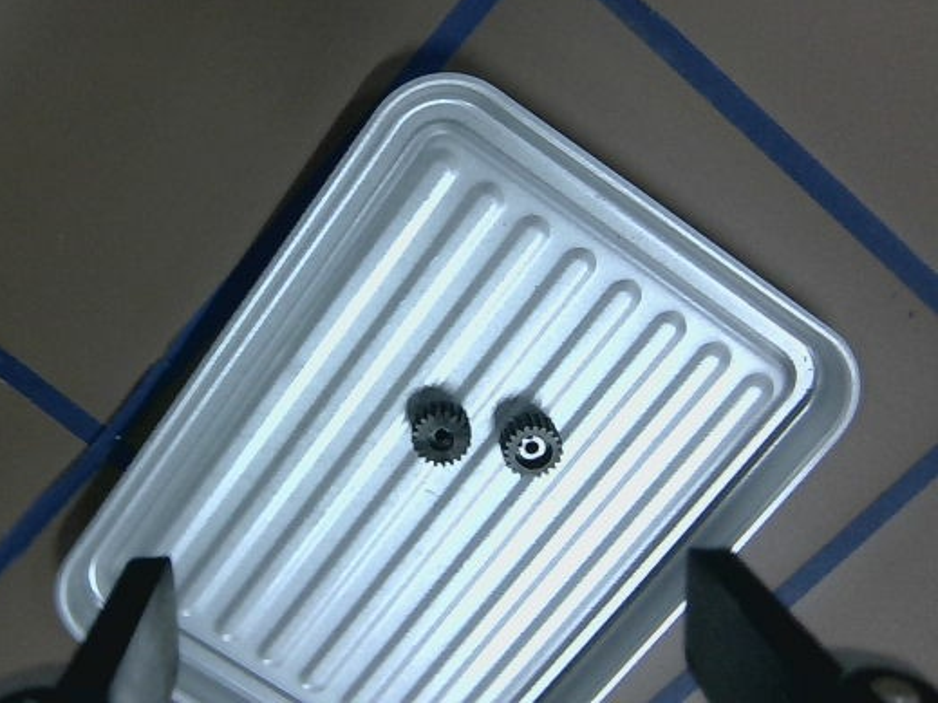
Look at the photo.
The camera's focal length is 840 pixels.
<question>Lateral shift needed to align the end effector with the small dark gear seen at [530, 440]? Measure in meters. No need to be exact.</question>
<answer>Right 0.05 meters</answer>
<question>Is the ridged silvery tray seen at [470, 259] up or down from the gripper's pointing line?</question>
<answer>Up</answer>
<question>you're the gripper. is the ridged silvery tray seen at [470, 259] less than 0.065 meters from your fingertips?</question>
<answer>No</answer>
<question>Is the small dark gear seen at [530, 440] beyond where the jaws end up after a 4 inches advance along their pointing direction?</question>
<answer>Yes</answer>
